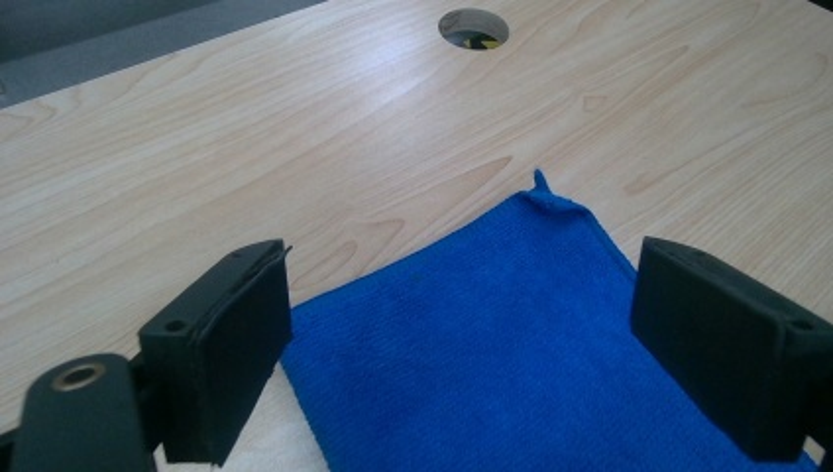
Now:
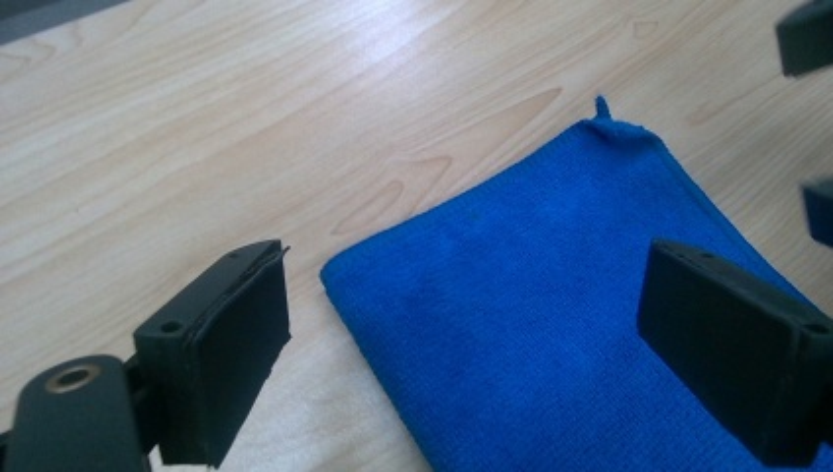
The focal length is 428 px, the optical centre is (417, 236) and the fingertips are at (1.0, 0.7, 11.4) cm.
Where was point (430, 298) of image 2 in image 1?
[366, 355]
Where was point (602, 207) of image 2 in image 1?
[536, 271]
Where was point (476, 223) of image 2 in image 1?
[417, 284]
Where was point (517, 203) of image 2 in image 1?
[457, 266]
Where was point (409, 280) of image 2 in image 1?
[348, 338]
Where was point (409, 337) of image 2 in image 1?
[341, 391]
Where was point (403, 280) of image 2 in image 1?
[342, 338]
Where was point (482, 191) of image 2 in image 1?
[426, 254]
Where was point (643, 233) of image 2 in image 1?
[572, 297]
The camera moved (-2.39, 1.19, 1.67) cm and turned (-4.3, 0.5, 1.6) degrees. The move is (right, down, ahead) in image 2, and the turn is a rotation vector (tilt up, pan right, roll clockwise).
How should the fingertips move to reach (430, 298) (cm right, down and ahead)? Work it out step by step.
In image 1: (366, 355)
Lens distortion: small
With the camera's turn undone = (366, 355) rotated by (4.3, -0.5, -1.6) degrees = (366, 323)
Parallax in x = 366 − 430 = -64 px
Pixels from centre = 366 − 417 = -51 px
Depth = (focal length × move right − pixels from centre × move ahead) ÷ parallax = (428 × (-2.39) − (-51) × 1.67) ÷ (-64) = (-1022.92 − (-85.17)) ÷ (-64) = -937.75 ÷ (-64) = 14.7 cm
Right of the camera = (x − centre x) × depth ÷ focal length = (430 − 417) × 14.7 ÷ 428 = 0.4 cm
Down from the camera = (y − centre y) × depth ÷ focal length = (298 − 236) × 14.7 ÷ 428 = 2.1 cm
From the fingertips = (right, down, depth) − fingertips = (0.4, 2.1, 14.7) − (1.0, 0.7, 11.4) = (-0.6, 1.4, 3.3) cm
Between the fingers? no
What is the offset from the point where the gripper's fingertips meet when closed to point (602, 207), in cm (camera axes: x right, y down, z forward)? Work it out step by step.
In image 1: (536, 271)
Lens distortion: small
With the camera's turn undone = (536, 271) rotated by (4.3, -0.5, -1.6) degrees = (532, 235)
Parallax in x = 532 − 602 = -70 px
Pixels from centre = 532 − 417 = 115 px
Depth = (focal length × move right − pixels from centre × move ahead) ÷ parallax = (428 × (-2.39) − 115 × 1.67) ÷ (-70) = (-1022.92 − 192.05) ÷ (-70) = -1214.97 ÷ (-70) = 17.4 cm
Right of the camera = (x − centre x) × depth ÷ focal length = (602 − 417) × 17.4 ÷ 428 = 7.5 cm
Down from the camera = (y − centre y) × depth ÷ focal length = (207 − 236) × 17.4 ÷ 428 = -1.2 cm
From the fingertips = (right, down, depth) − fingertips = (7.5, -1.2, 17.4) − (1.0, 0.7, 11.4) = (6.5, -1.9, 6.0) cm
Between the fingers? no
